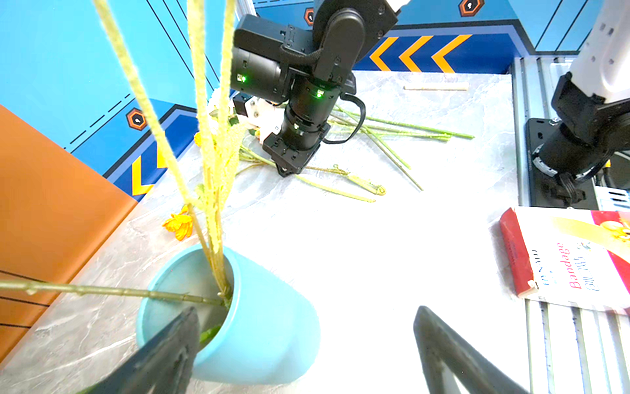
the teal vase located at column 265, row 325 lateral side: left
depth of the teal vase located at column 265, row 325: 0.16 metres
